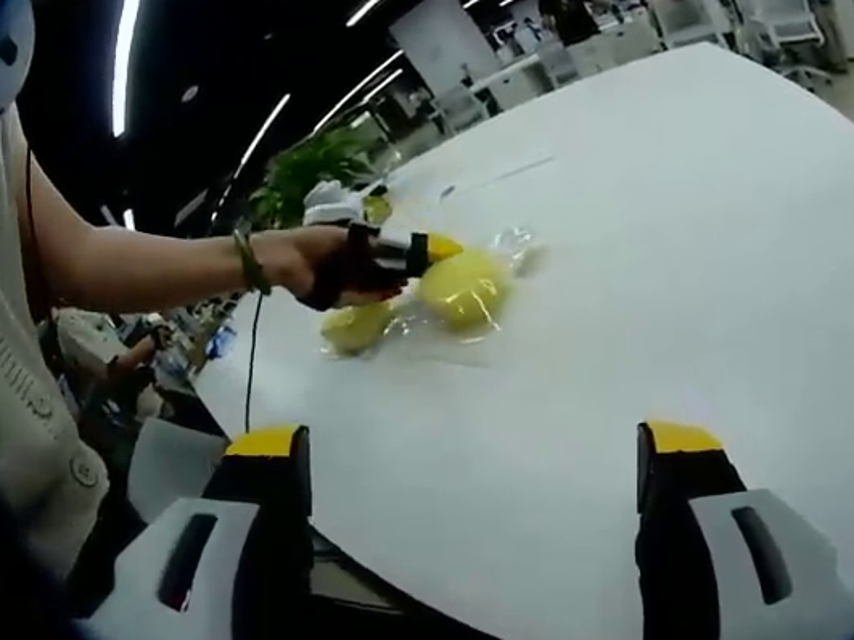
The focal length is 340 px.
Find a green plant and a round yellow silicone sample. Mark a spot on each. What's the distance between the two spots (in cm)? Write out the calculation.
Green plant: pixel (320, 158), depth ~ 84.5 cm
Round yellow silicone sample: pixel (463, 290), depth ~ 29.9 cm
Difference across the image ~ 54.9 cm
Depth difference = 84.5 - 29.9 = 54.6 cm
Distance = sqrt(difference across the image**2 + depth difference**2) = sqrt(54.9**2 + 54.6**2) = 77.4 cm
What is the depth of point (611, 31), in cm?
206.6
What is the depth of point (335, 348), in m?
0.46
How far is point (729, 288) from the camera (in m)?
0.18
